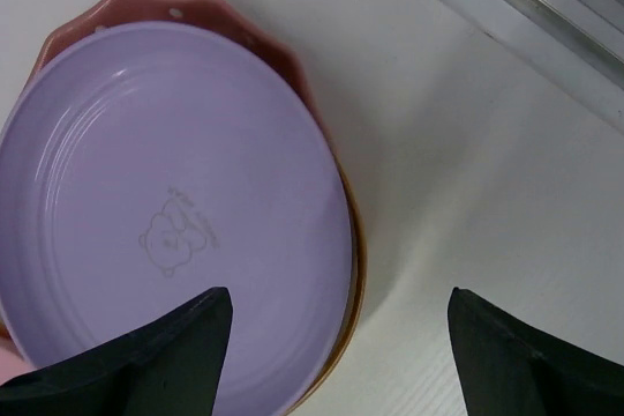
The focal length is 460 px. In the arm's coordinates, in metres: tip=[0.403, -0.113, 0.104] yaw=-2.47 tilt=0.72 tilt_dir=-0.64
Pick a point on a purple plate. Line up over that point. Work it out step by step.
Purple plate: at (170, 238)
Where the gripper would land: (382, 243)
Error right in the image ≈ -0.108 m
Error up in the image ≈ 0.005 m
Image right, in the arm's axes = (cos(yaw), sin(yaw)) = (cos(-2.47), sin(-2.47)) = (-0.783, -0.622)
Image up, in the arm's axes = (-sin(yaw), cos(yaw)) = (0.622, -0.783)
Move = error right · image right + error up · image up = -0.108 · (-0.783, -0.622) + 0.005 · (0.622, -0.783) = (0.088, 0.063) m
New position = tip + move = (0.403, -0.113) + (0.088, 0.063) = (0.491, -0.050) m
Distance to move = √(0.088² + 0.063²) = 0.108 m
Lined up before the move (within 0.02 m)? 0.108 ≥ 0.02, so no
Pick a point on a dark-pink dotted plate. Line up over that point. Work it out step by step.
Dark-pink dotted plate: at (147, 12)
Where the gripper would land: (382, 243)
Error right in the image ≈ -0.113 m
Error up in the image ≈ 0.119 m
Image right, in the arm's axes = (cos(yaw), sin(yaw)) = (cos(-2.47), sin(-2.47)) = (-0.783, -0.622)
Image up, in the arm's axes = (-sin(yaw), cos(yaw)) = (0.622, -0.783)
Move = error right · image right + error up · image up = -0.113 · (-0.783, -0.622) + 0.119 · (0.622, -0.783) = (0.162, -0.023) m
New position = tip + move = (0.403, -0.113) + (0.162, -0.023) = (0.565, -0.136) m
Distance to move = √(0.162² + (-0.023)²) = 0.164 m
Lined up before the move (within 0.02 m)? 0.164 ≥ 0.02, so no
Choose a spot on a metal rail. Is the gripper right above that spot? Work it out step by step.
Metal rail: at (572, 41)
Where the gripper would land: (382, 243)
Error right in the image ≈ 0.090 m
Error up in the image ≈ 0.099 m
Image right, in the arm's axes = (cos(yaw), sin(yaw)) = (cos(-2.47), sin(-2.47)) = (-0.783, -0.622)
Image up, in the arm's axes = (-sin(yaw), cos(yaw)) = (0.622, -0.783)
Move = error right · image right + error up · image up = 0.090 · (-0.783, -0.622) + 0.099 · (0.622, -0.783) = (-0.009, -0.133) m
New position = tip + move = (0.403, -0.113) + (-0.009, -0.133) = (0.394, -0.246) m
Distance to move = √((-0.009)² + (-0.133)²) = 0.133 m
Lined up (within 0.02 m)? 0.133 ≥ 0.02, so no
